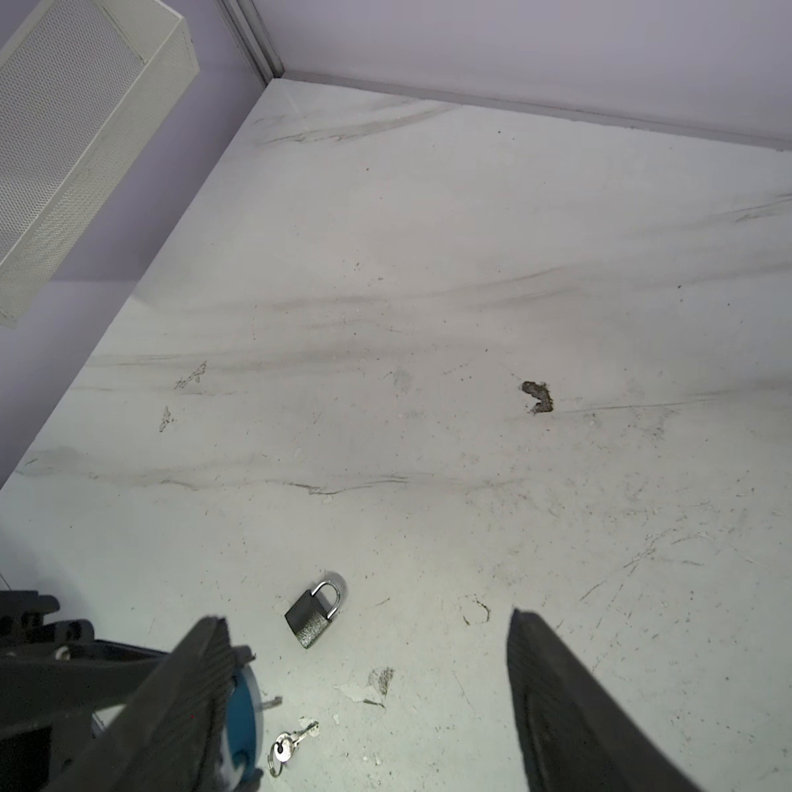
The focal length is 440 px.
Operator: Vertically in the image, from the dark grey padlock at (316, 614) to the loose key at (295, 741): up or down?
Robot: Down
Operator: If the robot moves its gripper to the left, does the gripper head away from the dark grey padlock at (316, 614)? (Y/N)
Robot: N
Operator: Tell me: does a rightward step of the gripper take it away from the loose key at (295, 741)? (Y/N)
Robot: Y
